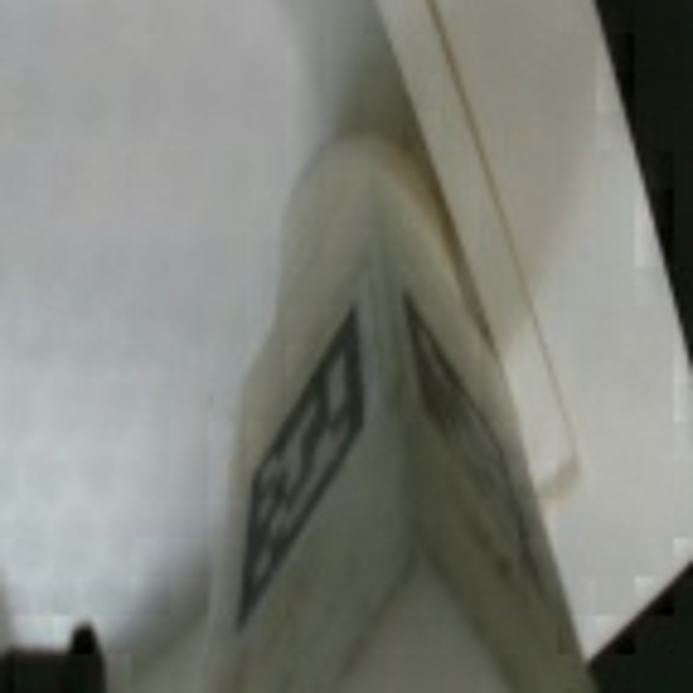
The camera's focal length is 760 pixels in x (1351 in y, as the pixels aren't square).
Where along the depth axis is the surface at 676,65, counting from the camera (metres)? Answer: 0.143 metres
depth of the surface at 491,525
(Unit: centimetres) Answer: 7.8 centimetres
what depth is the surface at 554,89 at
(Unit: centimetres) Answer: 11.5 centimetres
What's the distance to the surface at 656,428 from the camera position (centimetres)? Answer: 12.9 centimetres
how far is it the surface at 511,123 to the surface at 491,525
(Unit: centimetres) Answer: 4.9 centimetres
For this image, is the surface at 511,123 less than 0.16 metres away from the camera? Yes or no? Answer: yes
